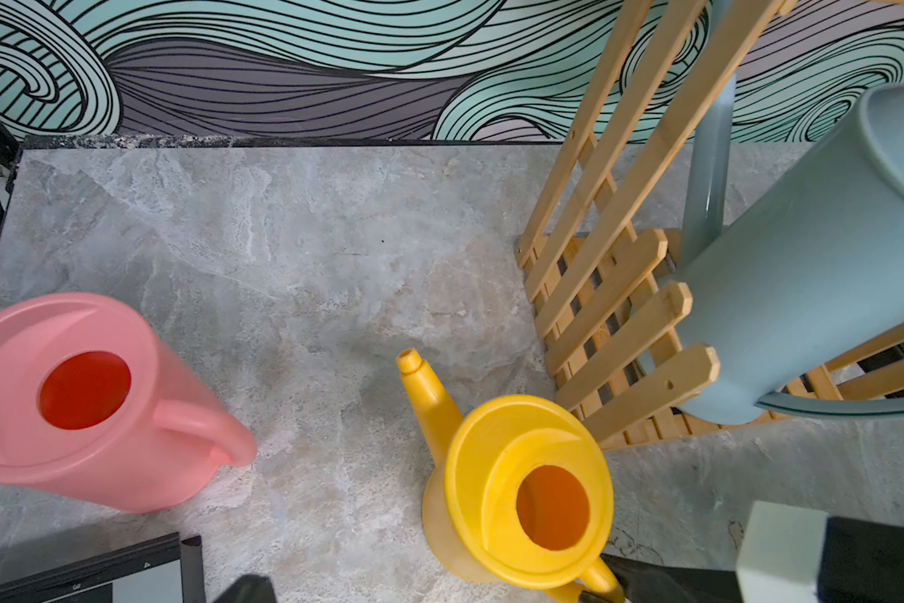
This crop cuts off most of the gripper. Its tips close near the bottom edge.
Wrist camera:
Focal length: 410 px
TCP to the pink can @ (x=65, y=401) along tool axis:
11.8 cm.
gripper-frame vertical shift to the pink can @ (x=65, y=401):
Down 2.5 cm.
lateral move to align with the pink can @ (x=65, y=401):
Left 20.1 cm.
